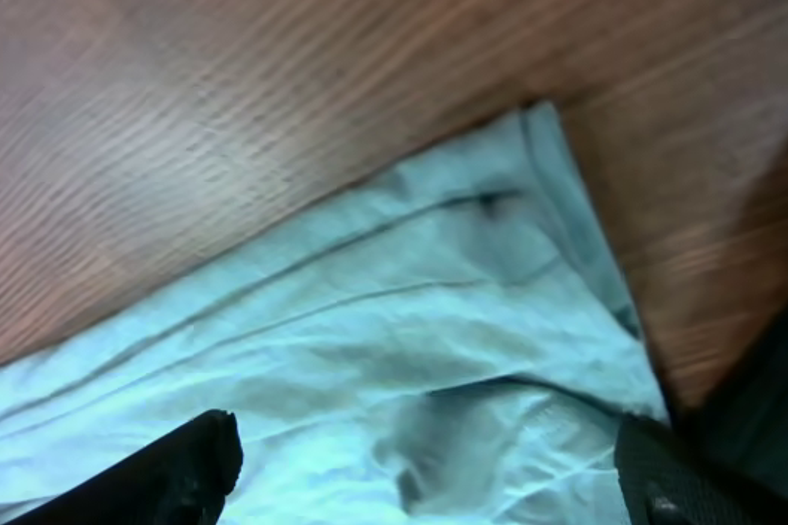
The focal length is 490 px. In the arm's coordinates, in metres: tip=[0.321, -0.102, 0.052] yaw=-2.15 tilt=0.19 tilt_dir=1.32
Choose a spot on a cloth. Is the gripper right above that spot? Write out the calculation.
Cloth: at (407, 334)
Spot straight below the gripper: (464, 275)
Gap right in the picture ≈ -0.019 m
Gap up in the picture ≈ -0.026 m
Picture right, in the arm's axes = (cos(yaw), sin(yaw)) = (cos(-2.15), sin(-2.15)) = (-0.547, -0.837)
Picture up, in the arm's axes = (-sin(yaw), cos(yaw)) = (0.837, -0.547)
Move = gap right × picture right + gap up × picture up = -0.019 × (-0.547, -0.837) + (-0.026) × (0.837, -0.547) = (-0.011, 0.030) m
Goal = tip + move = (0.321, -0.102) + (-0.011, 0.030) = (0.310, -0.072) m
Length of the move = √((-0.011)² + 0.030²) = 0.032 m
Lined up (within 0.02 m)? 0.032 ≥ 0.02, so no
